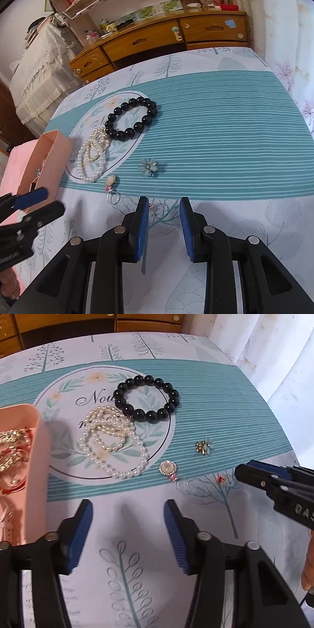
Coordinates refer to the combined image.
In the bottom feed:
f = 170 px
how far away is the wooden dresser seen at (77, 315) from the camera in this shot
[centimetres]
47.8 centimetres

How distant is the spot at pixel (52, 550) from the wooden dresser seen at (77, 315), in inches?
35.0 inches

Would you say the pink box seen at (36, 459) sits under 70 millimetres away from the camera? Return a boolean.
false

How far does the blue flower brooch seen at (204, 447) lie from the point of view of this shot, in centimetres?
21.3 centimetres

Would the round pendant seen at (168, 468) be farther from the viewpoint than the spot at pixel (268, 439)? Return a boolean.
false

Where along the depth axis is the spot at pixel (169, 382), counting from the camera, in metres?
0.254 metres

